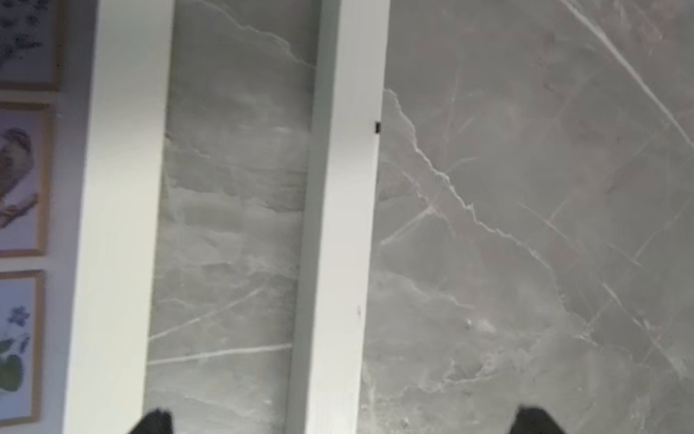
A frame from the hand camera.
| camera range to pixel x=184, y=340 | 8.0 inches |
| depth offset pixel x=628, y=11 relative to pixel x=117, y=57 | 3.2 inches |
| farther of pixel x=475, y=333 and pixel x=70, y=305 | pixel x=475, y=333 |
| distance from pixel x=30, y=300 to pixel x=475, y=333 | 7.1 inches |
| real distance pixel x=184, y=340 to pixel x=70, y=305 | 1.6 inches |
| pixel x=117, y=57 → pixel x=21, y=121 length | 1.5 inches |
| pixel x=21, y=121 camera range | 6.9 inches |
